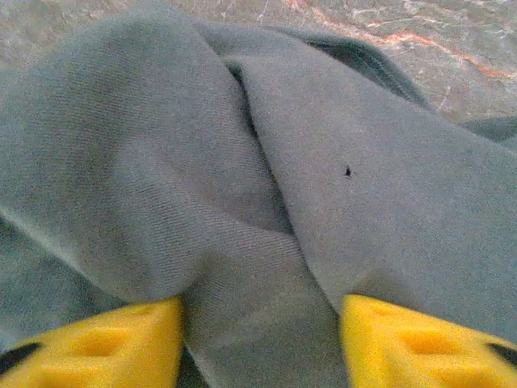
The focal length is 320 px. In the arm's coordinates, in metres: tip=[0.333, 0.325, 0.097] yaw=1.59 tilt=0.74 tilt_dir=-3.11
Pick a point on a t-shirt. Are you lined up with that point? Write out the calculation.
T-shirt: pixel (243, 161)
Going straight down, the gripper lands at: (263, 310)
Error right in the image ≈ -0.005 m
Error up in the image ≈ 0.043 m
Image right, in the arm's axes = (cos(yaw), sin(yaw)) = (cos(1.59), sin(1.59)) = (-0.019, 1.000)
Image up, in the arm's axes = (-sin(yaw), cos(yaw)) = (-1.000, -0.019)
Move = error right · image right + error up · image up = -0.005 · (-0.019, 1.000) + 0.043 · (-1.000, -0.019) = (-0.043, -0.006) m
New position = tip + move = (0.333, 0.325) + (-0.043, -0.006) = (0.290, 0.319) m
Distance to move = √((-0.043)² + (-0.006)²) = 0.043 m
Lined up (within 0.02 m)? 0.043 ≥ 0.02, so no
